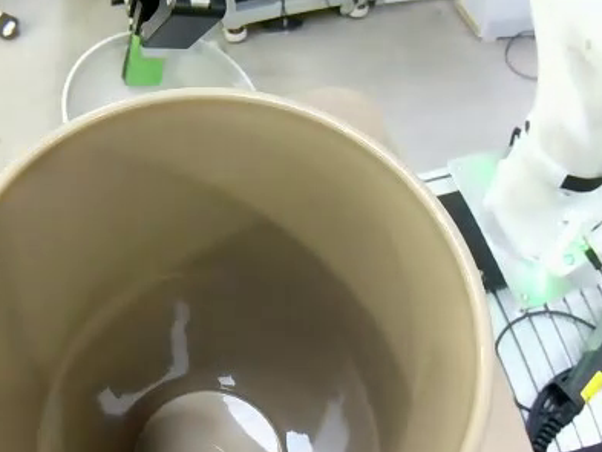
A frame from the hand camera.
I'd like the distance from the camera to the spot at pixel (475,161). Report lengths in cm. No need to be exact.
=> approximately 77 cm
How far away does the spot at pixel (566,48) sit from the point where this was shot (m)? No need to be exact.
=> approximately 0.49 m
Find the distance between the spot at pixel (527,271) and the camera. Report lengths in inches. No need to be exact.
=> approximately 27 in
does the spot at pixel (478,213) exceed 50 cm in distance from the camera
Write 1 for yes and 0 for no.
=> 1
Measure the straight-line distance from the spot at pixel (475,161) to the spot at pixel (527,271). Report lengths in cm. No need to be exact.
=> approximately 18 cm
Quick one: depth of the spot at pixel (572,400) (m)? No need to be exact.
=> approximately 0.56 m
